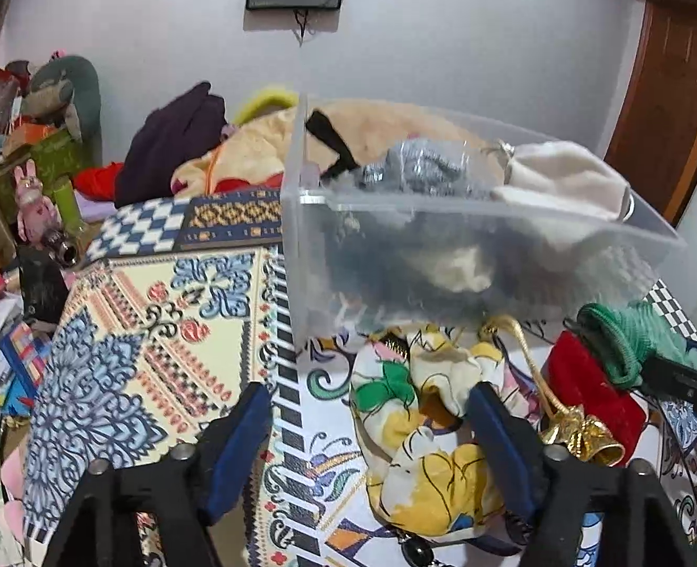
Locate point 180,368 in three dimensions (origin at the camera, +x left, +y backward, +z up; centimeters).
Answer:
(7.8, -13.2, -3.8)

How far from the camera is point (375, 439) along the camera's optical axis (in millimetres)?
104

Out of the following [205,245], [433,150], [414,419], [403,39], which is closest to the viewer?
[414,419]

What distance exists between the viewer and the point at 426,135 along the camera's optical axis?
0.767ft

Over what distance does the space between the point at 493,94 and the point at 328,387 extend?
72.38 inches

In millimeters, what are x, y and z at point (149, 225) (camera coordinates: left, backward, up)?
(153, -212, 46)

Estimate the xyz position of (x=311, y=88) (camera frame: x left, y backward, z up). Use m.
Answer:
(0.186, -1.303, 0.907)

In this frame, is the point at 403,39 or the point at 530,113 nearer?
the point at 403,39

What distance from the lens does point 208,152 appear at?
0.661 metres

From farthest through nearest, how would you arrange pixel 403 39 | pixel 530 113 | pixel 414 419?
pixel 530 113 > pixel 403 39 > pixel 414 419

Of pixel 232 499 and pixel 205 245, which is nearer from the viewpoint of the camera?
pixel 232 499

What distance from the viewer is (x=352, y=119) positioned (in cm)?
21.9

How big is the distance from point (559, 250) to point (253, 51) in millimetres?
1529

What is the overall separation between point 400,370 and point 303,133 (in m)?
0.112

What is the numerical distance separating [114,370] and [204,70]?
1529mm

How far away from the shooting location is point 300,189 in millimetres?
94

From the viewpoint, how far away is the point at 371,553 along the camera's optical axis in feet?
0.269

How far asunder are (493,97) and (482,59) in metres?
0.236

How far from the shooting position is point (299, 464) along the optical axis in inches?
4.19

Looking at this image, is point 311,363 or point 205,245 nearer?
point 311,363

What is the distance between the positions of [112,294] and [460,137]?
27.8 cm

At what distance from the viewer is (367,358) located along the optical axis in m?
0.125

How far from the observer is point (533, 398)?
0.117 metres
